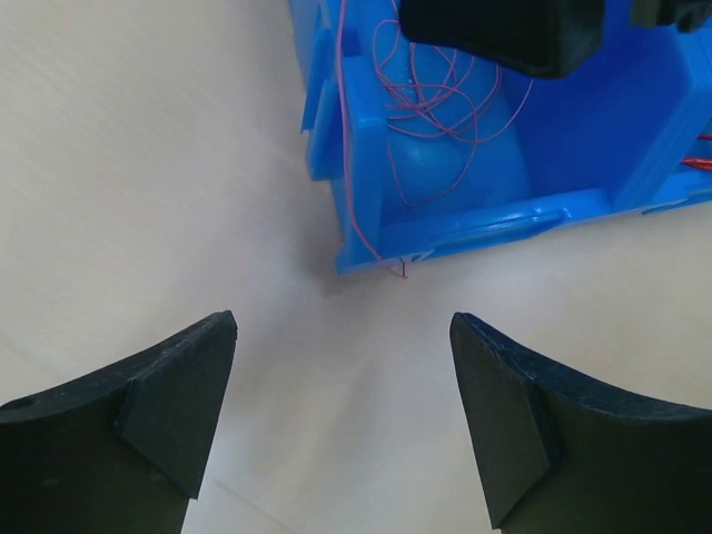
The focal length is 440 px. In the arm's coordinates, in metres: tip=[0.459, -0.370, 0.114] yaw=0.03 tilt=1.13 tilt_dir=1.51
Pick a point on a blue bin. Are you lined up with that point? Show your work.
Blue bin: pixel (599, 138)
Where the gripper would land if it went straight down: (318, 340)
Offset right in the image ≈ 0.136 m
Offset up in the image ≈ 0.098 m
Image right, in the arm's axes = (cos(yaw), sin(yaw)) = (cos(0.03), sin(0.03)) = (1.000, 0.030)
Image up, in the arm's axes = (-sin(yaw), cos(yaw)) = (-0.030, 1.000)
Move = offset right × image right + offset up × image up = 0.136 × (1.000, 0.030) + 0.098 × (-0.030, 1.000) = (0.133, 0.102) m
Target = tip + move = (0.459, -0.370) + (0.133, 0.102) = (0.592, -0.268) m
Length of the move = √(0.133² + 0.102²) = 0.168 m
Lined up (within 0.02 m)? 0.168 ≥ 0.02, so no
